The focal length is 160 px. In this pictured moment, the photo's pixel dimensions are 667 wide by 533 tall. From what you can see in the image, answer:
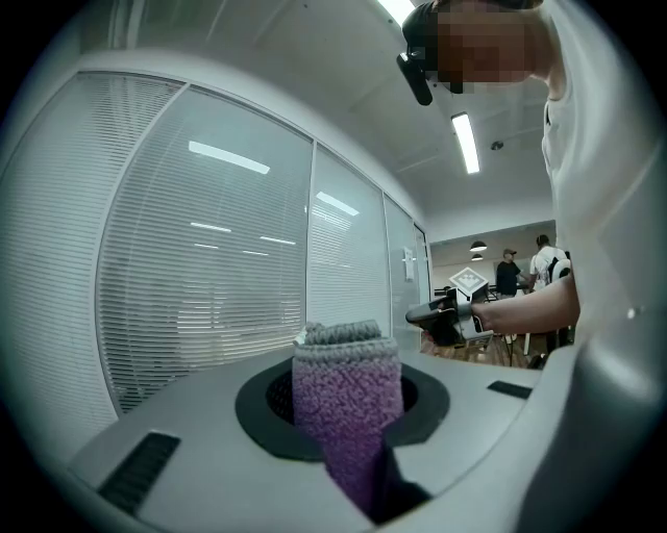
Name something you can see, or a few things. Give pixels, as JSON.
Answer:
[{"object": "cloth", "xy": [347, 405]}]

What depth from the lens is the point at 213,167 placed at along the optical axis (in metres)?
0.629

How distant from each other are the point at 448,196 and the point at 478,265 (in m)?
2.549

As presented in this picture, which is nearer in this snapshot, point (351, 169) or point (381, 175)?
point (351, 169)

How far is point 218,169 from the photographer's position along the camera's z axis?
0.650 m

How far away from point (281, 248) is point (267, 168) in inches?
20.86

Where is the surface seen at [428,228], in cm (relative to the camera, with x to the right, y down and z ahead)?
(217.4, -84.8, 332.9)

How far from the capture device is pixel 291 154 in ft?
3.250

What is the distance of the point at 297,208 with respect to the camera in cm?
99.3

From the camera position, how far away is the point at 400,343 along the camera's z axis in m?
1.794

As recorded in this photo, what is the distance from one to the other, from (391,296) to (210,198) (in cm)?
179.8

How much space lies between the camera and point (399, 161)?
2.696m

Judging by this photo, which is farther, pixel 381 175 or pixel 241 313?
pixel 381 175

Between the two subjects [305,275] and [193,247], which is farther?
[305,275]

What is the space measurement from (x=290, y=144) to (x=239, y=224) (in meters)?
0.763

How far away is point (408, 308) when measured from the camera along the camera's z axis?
202.6cm

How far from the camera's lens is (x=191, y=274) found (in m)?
0.552

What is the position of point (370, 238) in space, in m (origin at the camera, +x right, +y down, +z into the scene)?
(0.346, -0.259, 1.544)
